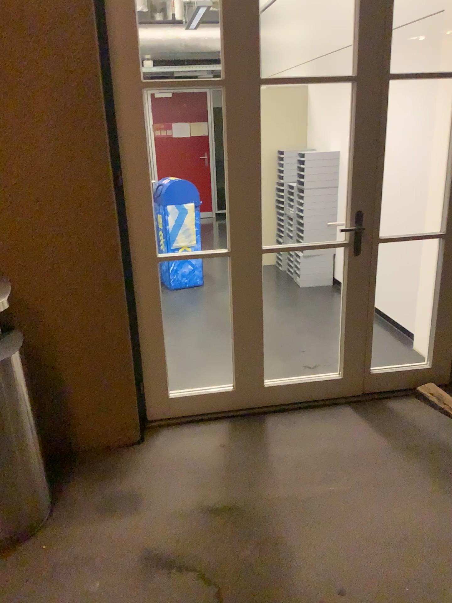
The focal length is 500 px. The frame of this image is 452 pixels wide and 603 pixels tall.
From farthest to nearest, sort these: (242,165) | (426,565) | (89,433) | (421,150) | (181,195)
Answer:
(181,195) > (421,150) > (89,433) > (242,165) > (426,565)

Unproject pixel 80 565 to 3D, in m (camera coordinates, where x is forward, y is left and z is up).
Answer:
(1.85, 0.53, -0.99)

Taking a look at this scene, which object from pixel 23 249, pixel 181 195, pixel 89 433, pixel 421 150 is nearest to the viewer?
pixel 23 249

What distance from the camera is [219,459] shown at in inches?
95.2

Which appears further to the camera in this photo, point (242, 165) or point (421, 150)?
point (421, 150)

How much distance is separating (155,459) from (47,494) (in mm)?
514

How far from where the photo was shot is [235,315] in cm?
261

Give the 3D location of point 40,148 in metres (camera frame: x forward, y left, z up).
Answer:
(2.07, 0.76, 0.60)

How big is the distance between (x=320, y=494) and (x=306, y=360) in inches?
39.7

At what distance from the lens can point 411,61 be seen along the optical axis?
335 cm

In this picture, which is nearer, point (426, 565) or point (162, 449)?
point (426, 565)

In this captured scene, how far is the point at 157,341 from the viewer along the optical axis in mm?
2662

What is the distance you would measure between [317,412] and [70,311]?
1432 mm

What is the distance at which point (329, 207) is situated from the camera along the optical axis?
15.1 ft

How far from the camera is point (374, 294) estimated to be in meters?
3.78

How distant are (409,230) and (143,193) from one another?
2.01 m

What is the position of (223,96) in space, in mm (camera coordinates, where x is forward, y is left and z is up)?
(2285, 6, 902)

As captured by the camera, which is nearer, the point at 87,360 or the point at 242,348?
the point at 87,360

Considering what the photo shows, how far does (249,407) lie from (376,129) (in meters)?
1.59

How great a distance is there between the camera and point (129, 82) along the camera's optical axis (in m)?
2.19

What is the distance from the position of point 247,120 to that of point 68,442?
1798 mm

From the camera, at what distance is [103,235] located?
225cm

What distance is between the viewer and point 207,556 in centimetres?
186
